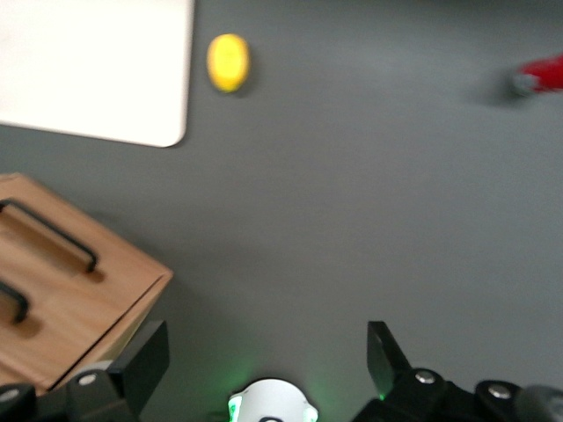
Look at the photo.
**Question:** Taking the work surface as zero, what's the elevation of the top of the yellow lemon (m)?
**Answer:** 0.042 m

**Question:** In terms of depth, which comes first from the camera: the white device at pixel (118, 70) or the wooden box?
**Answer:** The wooden box

